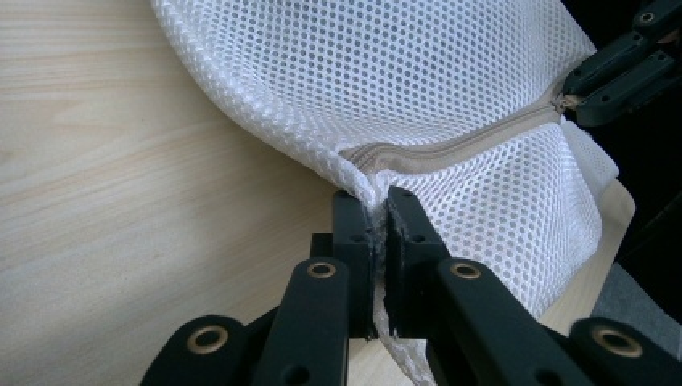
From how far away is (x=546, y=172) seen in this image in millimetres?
169

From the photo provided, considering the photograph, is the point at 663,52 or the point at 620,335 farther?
the point at 663,52

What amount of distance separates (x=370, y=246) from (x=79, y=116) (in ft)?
0.520

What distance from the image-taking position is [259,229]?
17.0 cm

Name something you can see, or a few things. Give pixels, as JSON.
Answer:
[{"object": "mesh", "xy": [419, 71]}]

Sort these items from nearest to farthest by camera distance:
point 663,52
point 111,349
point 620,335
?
point 620,335, point 111,349, point 663,52

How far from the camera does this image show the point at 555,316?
0.222 meters

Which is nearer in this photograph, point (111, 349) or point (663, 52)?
point (111, 349)

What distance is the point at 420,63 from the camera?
17.3 centimetres

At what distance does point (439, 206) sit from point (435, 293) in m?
0.081

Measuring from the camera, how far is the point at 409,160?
14.7 centimetres

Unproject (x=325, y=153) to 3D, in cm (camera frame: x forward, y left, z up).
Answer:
(11.2, 0.5, 1.3)

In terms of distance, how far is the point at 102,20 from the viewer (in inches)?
7.60

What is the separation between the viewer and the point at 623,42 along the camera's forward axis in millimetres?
173

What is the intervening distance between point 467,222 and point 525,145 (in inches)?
2.28

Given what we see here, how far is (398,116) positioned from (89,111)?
0.147 meters

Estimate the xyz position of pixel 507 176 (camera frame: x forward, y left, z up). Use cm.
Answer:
(16.5, -7.9, 0.8)

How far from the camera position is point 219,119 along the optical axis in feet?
0.633
